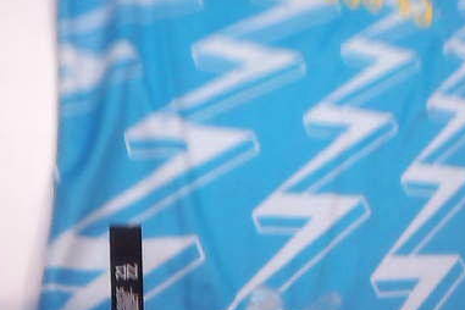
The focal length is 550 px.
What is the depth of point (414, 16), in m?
0.542
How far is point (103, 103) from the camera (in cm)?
31.4
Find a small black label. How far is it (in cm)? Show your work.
Pixel: (126, 280)
Endpoints: (110, 282), (143, 281)
Apparent span = sqrt((143 - 110)^2 + (282 - 281)^2) = 33 px
Real span ≈ 1.6 cm
Distance from the camera = focal length * real span / apparent span = 550 * 1.6 / 33 = 26.7 cm
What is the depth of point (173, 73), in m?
0.350
